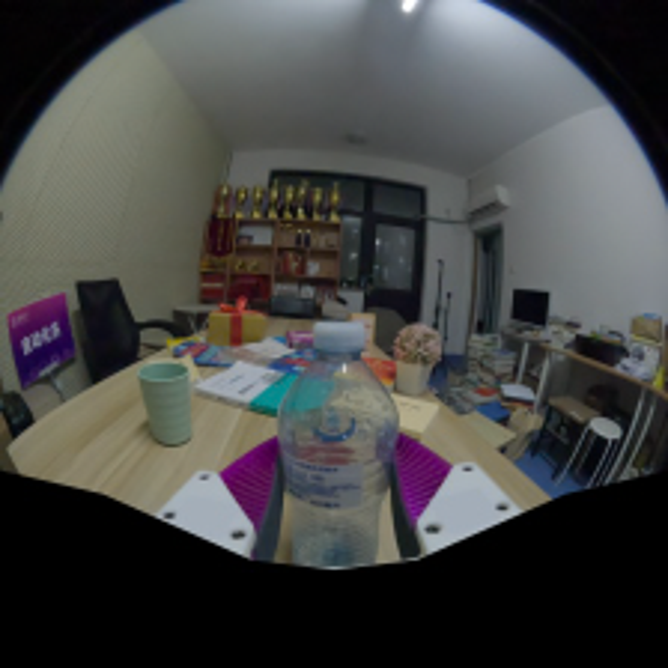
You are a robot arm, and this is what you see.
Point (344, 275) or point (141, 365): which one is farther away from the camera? point (344, 275)
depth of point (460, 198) around 3.50 m
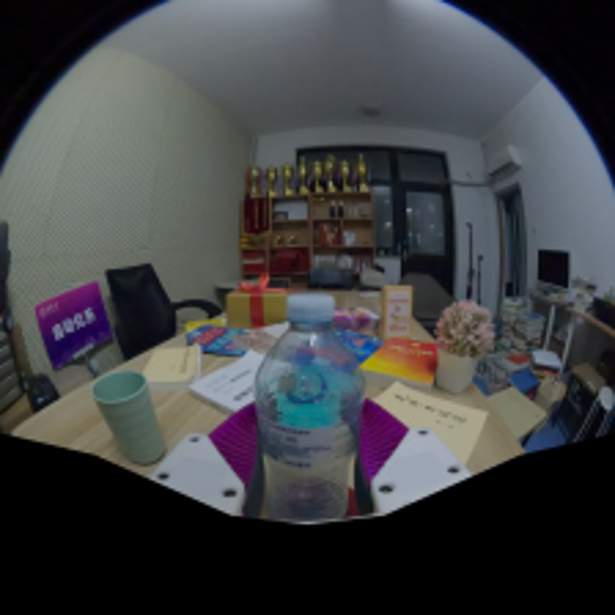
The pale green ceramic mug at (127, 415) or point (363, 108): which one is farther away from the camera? point (363, 108)
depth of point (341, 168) around 2.93 m
